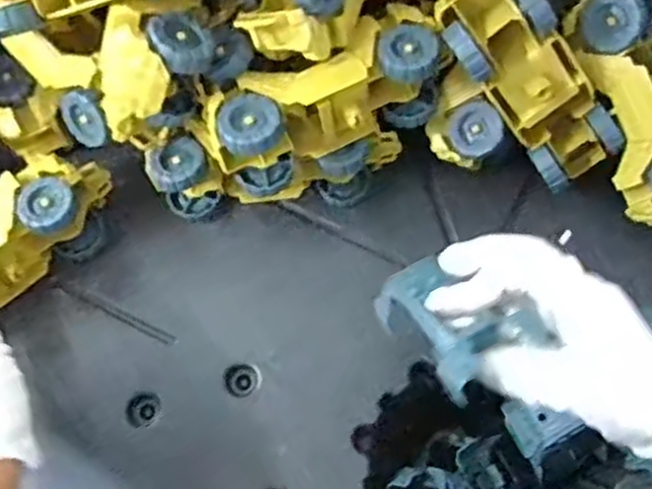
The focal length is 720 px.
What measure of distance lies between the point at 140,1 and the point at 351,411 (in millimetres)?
292

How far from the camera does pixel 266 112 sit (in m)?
0.45

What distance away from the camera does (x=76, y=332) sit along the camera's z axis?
1.733 ft

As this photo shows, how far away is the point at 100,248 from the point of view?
0.55m

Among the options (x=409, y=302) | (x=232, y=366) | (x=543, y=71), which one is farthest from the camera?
(x=232, y=366)

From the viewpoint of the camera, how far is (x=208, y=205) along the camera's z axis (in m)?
0.55

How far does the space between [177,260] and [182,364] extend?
0.08 metres

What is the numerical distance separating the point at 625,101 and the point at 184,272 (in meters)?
0.33

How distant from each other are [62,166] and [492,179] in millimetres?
309

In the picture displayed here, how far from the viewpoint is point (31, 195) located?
50.4 centimetres

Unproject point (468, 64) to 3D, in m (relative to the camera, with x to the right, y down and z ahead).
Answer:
(0.088, -0.110, 0.449)

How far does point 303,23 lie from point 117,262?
228mm

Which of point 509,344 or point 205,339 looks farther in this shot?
point 205,339

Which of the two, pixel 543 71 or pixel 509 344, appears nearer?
pixel 509 344

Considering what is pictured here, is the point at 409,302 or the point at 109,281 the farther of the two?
the point at 109,281

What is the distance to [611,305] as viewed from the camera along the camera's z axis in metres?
0.36

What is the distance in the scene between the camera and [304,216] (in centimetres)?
54.5

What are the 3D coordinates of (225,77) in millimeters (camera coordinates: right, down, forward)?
(-64, -106, 479)

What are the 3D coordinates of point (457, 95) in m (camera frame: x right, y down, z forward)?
(0.092, -0.103, 0.507)

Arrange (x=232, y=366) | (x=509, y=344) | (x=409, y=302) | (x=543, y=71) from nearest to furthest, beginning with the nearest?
(x=509, y=344), (x=409, y=302), (x=543, y=71), (x=232, y=366)

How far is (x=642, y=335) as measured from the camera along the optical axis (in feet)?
1.18

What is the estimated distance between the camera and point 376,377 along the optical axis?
1.645 ft

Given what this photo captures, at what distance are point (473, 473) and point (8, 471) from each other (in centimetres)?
30.6
